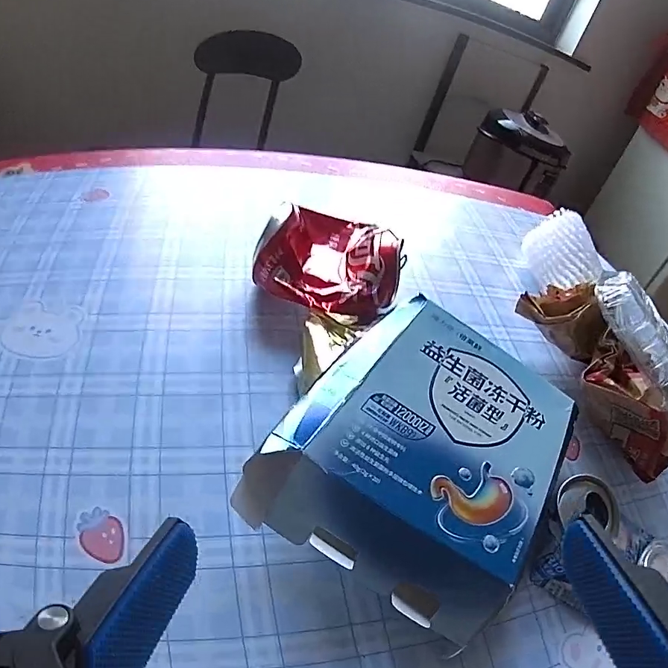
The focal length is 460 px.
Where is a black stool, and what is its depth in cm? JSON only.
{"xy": [247, 53], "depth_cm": 76.5}
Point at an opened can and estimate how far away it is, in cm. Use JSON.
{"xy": [587, 499], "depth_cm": 24.5}
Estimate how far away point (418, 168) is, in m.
1.322
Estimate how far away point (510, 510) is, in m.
0.209
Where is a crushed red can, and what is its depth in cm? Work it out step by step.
Location: (329, 265)
Edges: (257, 245), (398, 285)
Size in the image = √((398 − 257)² + (285 − 245)²) = 147 px
Actual size ≈ 9.6 cm
Distance from the camera = focal length × actual size / size in the image = 460 × 9.6 / 147 = 30.0 cm
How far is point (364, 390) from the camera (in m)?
0.224
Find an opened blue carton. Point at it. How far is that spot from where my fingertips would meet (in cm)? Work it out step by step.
Where the fingertips would meet: at (381, 516), depth ≈ 13.1 cm
Opened blue carton: at (426, 455), depth ≈ 21.4 cm
Ahead = object depth − fingertip depth = 21.4 − 13.1 = 8.3 cm
Right of the fingertips ≈ 2.1 cm
Down from the fingertips ≈ -0.7 cm
Total distance = √(ahead² + right² + down²) = √(8.3² + 2.1² + (-0.7)²) = 8.6 cm
